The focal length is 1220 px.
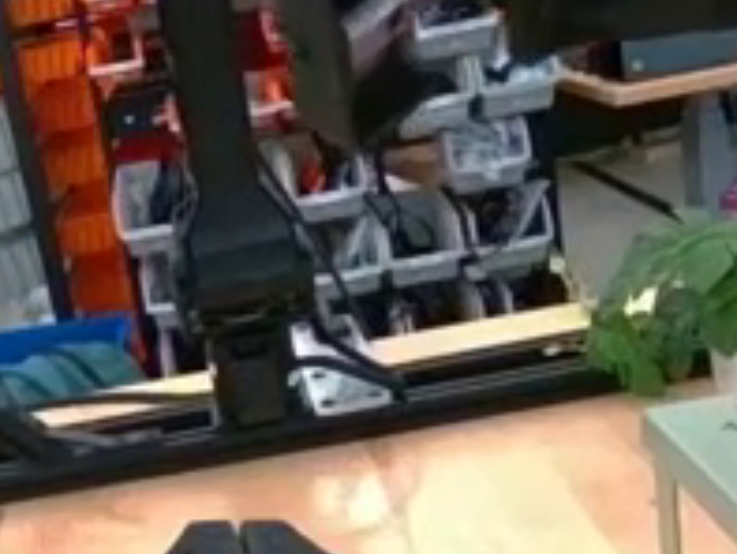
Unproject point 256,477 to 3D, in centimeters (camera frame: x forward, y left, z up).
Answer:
(74.7, 7.1, -12.4)

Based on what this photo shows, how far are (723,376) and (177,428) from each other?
0.34m

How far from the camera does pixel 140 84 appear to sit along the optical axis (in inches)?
103.49

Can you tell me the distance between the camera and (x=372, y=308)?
2.47 metres

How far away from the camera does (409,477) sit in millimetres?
719

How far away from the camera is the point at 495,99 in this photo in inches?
93.24

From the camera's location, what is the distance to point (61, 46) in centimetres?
266.9

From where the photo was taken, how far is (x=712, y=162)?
290.1 centimetres

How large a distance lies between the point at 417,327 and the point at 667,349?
5.849ft

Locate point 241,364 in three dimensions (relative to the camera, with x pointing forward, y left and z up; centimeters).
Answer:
(76.9, 8.3, -5.6)

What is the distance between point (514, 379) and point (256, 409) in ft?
0.54

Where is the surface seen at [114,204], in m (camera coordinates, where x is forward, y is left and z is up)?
(2.685, 0.575, 0.164)

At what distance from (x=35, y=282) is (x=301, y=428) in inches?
87.93

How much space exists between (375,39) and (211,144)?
44.0 cm

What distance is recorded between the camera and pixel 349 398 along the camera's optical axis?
2.618 feet

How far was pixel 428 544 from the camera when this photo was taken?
25.12 inches

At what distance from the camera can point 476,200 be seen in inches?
98.43
